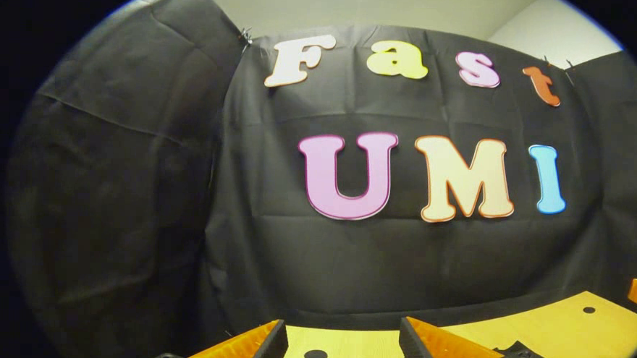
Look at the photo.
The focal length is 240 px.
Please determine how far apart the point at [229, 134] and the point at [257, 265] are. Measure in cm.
56 centimetres.
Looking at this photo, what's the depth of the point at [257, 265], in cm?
71 centimetres.
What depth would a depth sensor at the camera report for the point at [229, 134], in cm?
84 centimetres.
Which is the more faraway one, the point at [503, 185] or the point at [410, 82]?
The point at [410, 82].
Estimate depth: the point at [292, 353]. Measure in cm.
36 centimetres.
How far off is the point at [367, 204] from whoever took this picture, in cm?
66 centimetres.
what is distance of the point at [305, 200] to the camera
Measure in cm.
71 centimetres.
